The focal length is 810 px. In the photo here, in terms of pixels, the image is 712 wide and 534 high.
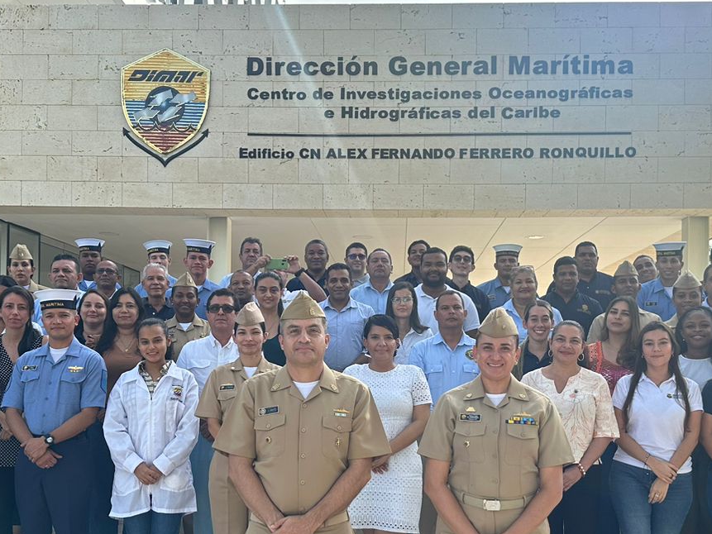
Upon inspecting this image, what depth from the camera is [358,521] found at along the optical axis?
14.2ft

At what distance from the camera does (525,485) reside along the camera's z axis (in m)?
3.28

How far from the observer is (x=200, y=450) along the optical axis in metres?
5.02

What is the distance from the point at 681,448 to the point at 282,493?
2412 millimetres

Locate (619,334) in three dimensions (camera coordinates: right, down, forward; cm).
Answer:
(162, 42, 490)

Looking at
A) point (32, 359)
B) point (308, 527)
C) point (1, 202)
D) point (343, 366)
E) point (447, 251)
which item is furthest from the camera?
point (447, 251)

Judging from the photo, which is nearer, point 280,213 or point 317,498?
point 317,498

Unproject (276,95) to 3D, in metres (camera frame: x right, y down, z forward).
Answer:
(-1.14, -2.44, 11.90)

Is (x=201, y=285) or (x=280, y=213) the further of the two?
(x=280, y=213)

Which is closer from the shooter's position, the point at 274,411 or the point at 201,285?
the point at 274,411

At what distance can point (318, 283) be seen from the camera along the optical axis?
7.10 m

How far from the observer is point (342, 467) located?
10.9 feet

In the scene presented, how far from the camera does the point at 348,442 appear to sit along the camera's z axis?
3.34 m

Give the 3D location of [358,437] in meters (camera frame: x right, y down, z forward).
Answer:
(0.01, 0.72, 3.32)

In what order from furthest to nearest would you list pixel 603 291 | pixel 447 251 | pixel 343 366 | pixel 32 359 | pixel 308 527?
pixel 447 251 → pixel 603 291 → pixel 343 366 → pixel 32 359 → pixel 308 527

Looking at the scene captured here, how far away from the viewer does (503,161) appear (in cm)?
1171

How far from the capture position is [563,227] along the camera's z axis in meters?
12.7

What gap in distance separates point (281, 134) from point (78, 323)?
6454mm

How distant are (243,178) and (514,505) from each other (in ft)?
29.9

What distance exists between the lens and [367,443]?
10.9ft

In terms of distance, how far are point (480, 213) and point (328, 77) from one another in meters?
2.94

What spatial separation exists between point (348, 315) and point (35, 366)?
2312 mm

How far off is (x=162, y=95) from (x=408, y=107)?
3.53 m
